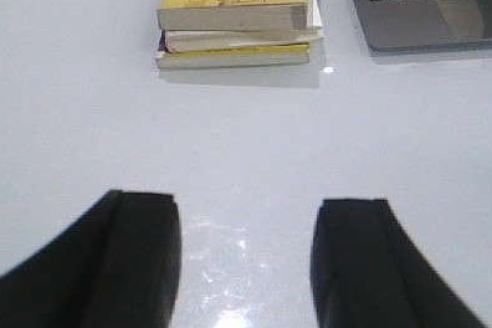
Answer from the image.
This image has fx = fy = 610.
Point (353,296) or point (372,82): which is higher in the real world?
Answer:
point (353,296)
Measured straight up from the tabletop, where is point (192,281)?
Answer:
0.0 cm
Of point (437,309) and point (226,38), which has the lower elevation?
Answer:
point (226,38)
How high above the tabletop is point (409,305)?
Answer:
28.3 cm
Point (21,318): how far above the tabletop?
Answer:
29.5 cm
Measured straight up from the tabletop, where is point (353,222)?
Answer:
27.5 cm
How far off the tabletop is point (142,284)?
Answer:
28.4 cm
